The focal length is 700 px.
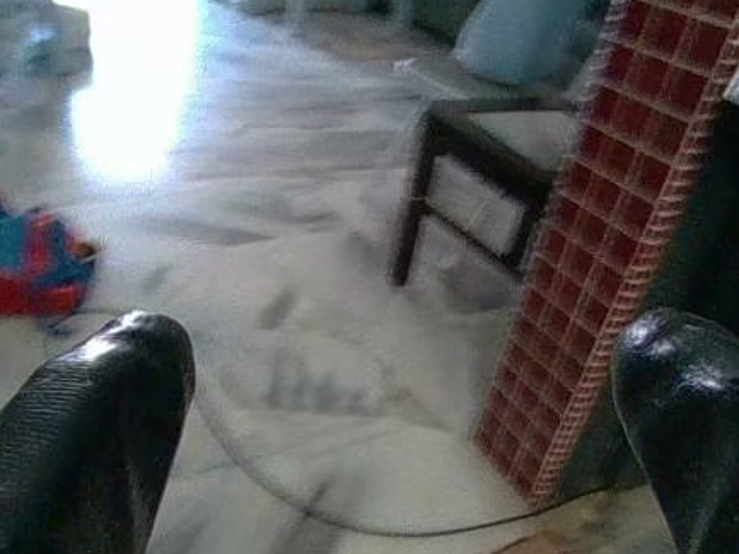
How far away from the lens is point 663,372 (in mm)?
88

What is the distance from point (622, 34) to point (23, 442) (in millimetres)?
857

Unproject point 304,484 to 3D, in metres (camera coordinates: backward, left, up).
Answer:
(-1.002, 0.094, -0.303)

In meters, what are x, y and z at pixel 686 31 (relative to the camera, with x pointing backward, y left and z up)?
(-0.738, -0.328, 0.253)

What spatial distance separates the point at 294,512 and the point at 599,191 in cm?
58.8

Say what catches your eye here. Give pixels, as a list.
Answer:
- cable (347, 525)
- dark chair (470, 183)

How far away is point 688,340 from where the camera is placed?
0.09 metres

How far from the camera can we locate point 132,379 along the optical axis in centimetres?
7.9

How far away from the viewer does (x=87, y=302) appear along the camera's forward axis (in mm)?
1278

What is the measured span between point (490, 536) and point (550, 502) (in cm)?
13.8

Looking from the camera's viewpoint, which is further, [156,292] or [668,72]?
[156,292]

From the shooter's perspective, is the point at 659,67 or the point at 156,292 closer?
the point at 659,67

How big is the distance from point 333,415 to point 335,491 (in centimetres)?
16.4

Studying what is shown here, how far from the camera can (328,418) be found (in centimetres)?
113.3

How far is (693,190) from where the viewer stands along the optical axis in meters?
0.78

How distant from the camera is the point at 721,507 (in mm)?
74

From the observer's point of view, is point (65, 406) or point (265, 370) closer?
point (65, 406)

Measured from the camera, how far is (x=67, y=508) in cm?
6.2
